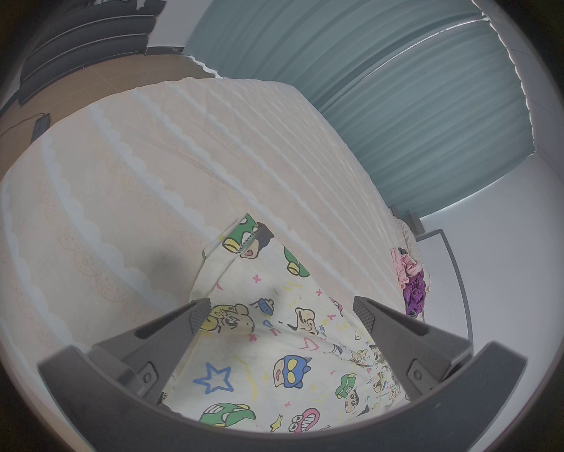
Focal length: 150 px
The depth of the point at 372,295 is 0.348 m.
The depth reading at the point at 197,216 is 0.144 m.
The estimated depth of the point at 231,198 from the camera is 0.182 m.
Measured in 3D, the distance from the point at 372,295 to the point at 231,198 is 0.408 m.
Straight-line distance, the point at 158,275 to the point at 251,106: 0.411 m.
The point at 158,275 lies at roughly 0.100 m from the camera.
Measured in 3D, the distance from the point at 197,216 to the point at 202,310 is 0.095 m.
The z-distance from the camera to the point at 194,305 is 0.077 m.
